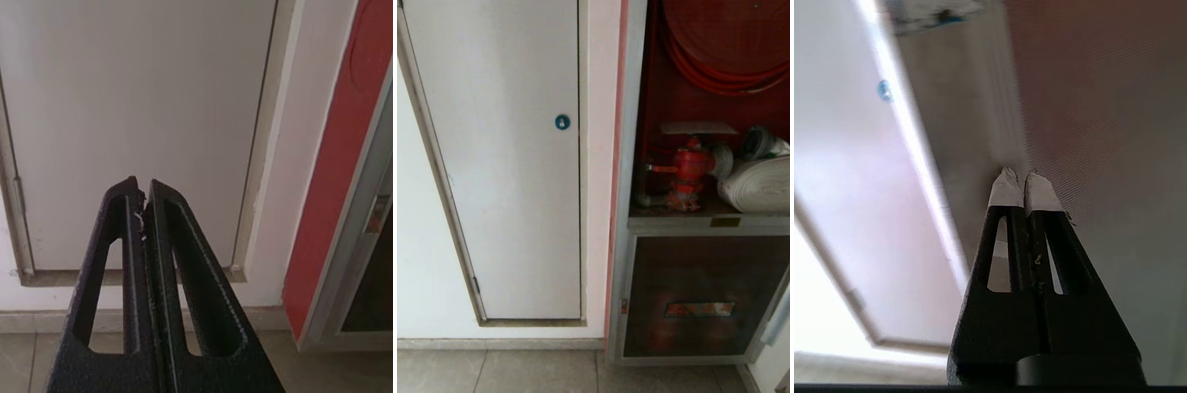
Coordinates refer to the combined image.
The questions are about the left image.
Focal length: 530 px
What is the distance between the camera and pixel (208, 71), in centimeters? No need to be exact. 101 cm
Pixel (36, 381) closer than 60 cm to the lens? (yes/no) no
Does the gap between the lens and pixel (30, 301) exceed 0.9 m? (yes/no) yes
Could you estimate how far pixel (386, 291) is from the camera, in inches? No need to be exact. 45 in
